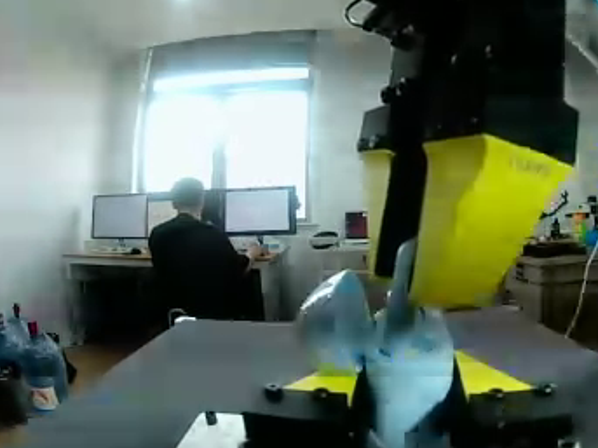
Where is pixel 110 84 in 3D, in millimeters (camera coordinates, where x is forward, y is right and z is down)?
(3070, -1930, -1278)

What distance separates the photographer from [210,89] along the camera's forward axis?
3.04 metres

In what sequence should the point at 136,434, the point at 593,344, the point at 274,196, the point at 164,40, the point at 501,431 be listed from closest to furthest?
the point at 501,431
the point at 136,434
the point at 593,344
the point at 274,196
the point at 164,40

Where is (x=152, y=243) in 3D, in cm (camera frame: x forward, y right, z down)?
(173.1, -74.0, 9.4)

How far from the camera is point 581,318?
1.29 m

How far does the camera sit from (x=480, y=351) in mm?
451

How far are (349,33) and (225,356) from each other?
9.615ft

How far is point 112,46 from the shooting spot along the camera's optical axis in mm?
2872

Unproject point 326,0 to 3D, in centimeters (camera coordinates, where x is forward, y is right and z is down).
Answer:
(236.1, 10.3, -163.4)

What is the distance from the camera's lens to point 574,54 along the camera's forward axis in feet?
7.92

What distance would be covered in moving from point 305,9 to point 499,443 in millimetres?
2959

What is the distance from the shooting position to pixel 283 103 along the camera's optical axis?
9.747 ft

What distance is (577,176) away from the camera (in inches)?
96.69

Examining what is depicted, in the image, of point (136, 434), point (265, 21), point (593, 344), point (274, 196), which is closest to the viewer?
point (136, 434)

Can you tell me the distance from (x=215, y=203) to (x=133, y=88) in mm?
1661

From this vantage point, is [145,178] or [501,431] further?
[145,178]

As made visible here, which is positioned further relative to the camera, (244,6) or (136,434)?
(244,6)

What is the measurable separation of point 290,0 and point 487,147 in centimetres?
285.5

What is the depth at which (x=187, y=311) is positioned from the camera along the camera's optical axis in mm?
1675

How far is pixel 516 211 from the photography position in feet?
0.20

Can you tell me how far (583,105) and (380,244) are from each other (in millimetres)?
3541

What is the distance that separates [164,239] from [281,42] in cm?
202.8
